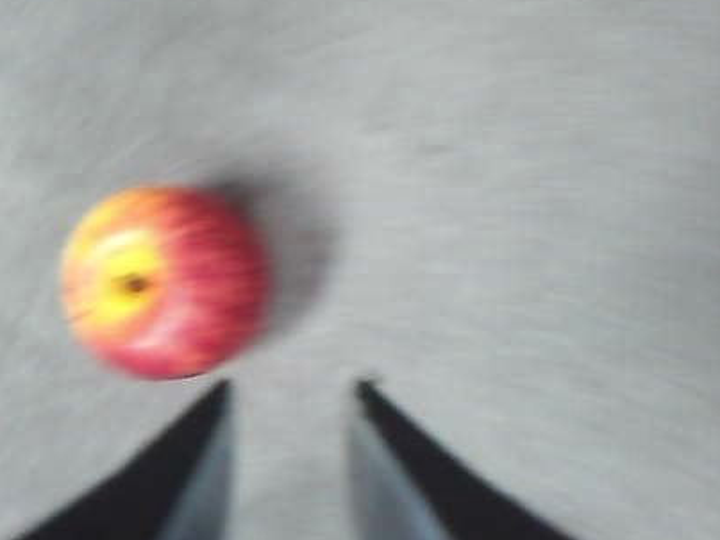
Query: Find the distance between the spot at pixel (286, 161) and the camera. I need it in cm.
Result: Estimated at 33.5 cm.
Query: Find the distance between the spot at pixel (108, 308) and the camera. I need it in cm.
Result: Estimated at 28.4 cm.
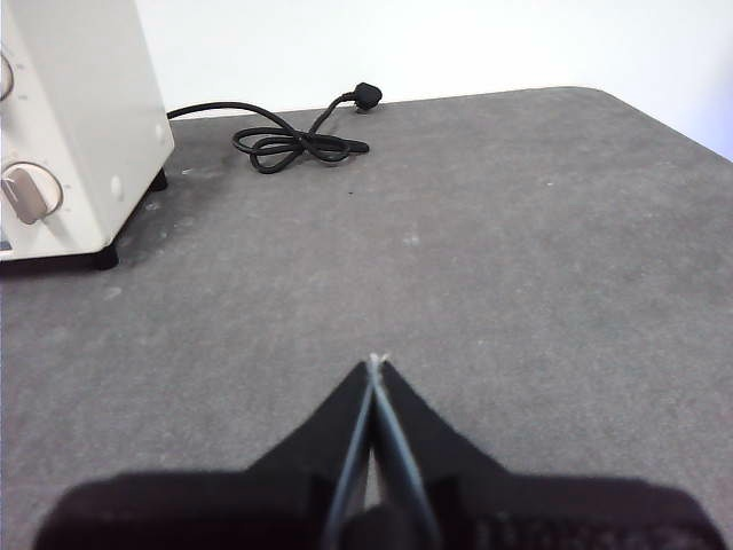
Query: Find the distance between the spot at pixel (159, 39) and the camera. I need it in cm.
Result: Estimated at 65.4 cm.
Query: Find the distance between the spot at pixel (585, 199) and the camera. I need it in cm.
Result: Estimated at 45.4 cm.
